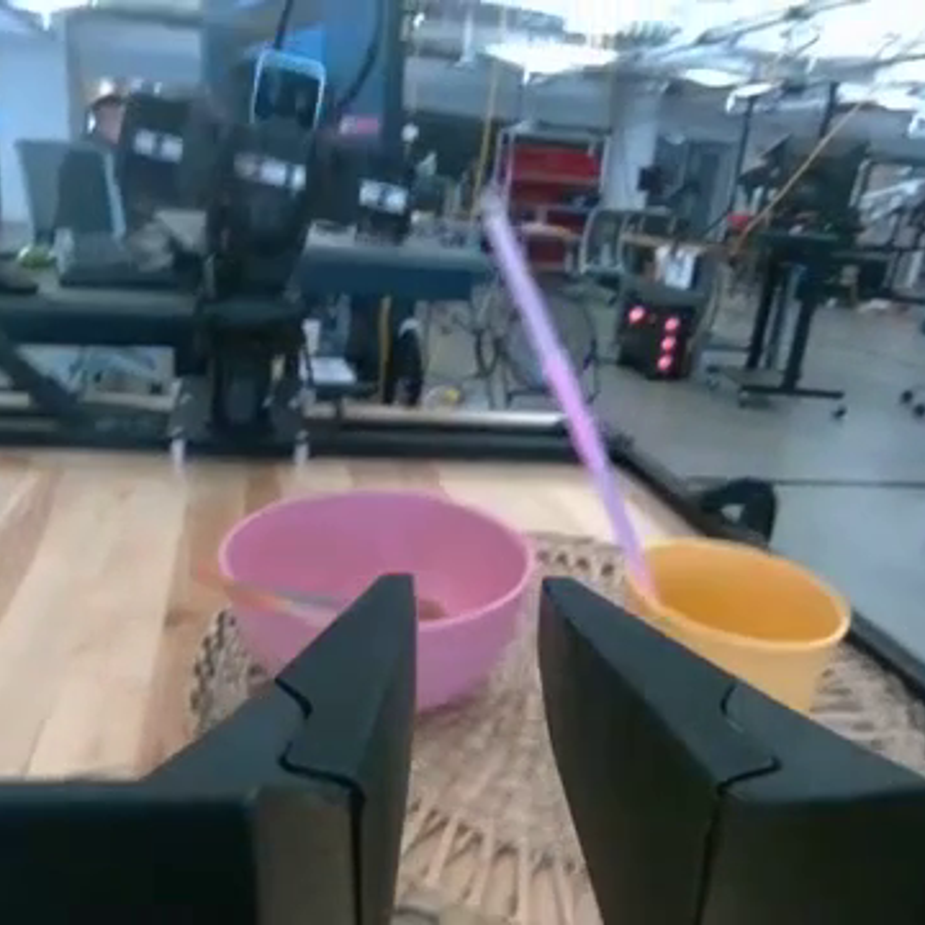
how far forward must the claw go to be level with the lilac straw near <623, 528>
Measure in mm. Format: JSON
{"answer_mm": 185}

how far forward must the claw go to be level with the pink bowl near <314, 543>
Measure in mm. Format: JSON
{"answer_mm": 318}

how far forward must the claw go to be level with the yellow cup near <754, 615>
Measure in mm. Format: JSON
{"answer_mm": 203}

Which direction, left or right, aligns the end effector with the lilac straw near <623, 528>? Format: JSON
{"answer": "right"}

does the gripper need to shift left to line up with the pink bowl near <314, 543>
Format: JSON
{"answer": true}

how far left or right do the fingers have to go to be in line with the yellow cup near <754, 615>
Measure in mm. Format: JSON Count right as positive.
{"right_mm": 134}

